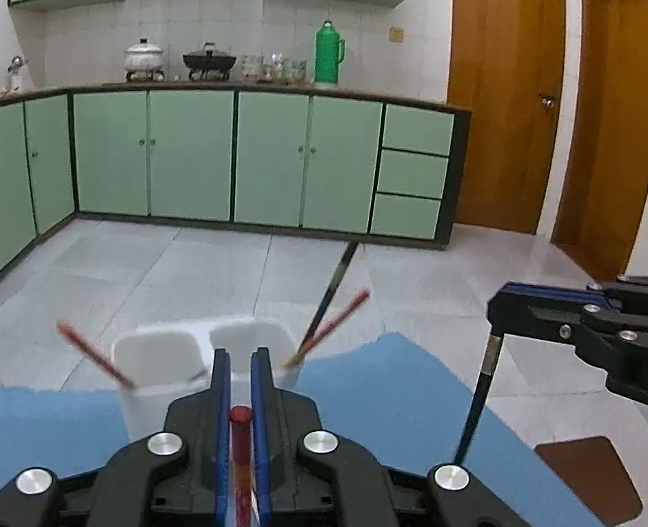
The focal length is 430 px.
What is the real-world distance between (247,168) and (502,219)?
1811 millimetres

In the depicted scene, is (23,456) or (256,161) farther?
(256,161)

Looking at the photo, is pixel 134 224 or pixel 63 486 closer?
pixel 63 486

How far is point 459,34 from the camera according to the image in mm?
2254

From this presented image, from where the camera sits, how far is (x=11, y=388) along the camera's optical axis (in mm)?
365

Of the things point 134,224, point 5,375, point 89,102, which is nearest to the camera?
point 5,375

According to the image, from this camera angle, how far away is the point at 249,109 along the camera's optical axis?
192.0cm

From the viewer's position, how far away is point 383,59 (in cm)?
231.7

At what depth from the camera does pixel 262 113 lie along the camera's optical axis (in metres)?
1.933

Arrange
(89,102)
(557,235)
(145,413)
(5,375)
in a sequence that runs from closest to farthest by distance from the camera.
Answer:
(145,413) → (5,375) → (89,102) → (557,235)

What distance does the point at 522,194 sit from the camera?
8.900 feet

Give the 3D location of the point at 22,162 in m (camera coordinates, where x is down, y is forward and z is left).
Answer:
(-0.454, 1.489, 1.316)

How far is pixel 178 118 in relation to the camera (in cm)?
192.1

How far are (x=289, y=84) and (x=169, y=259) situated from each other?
101.7cm

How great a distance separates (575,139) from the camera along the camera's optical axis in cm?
239.7

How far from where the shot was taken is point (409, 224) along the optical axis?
7.212 ft

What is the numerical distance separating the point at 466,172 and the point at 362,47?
3.380ft

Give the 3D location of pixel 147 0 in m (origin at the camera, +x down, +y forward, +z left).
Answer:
(-1.628, 2.063, 1.007)

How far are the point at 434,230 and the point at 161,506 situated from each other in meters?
2.255

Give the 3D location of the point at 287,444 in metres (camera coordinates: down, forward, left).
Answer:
(0.036, 0.080, 0.006)

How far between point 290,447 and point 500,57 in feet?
9.375

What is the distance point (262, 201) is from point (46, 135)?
1.161 meters

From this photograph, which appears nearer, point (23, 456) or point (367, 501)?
point (367, 501)
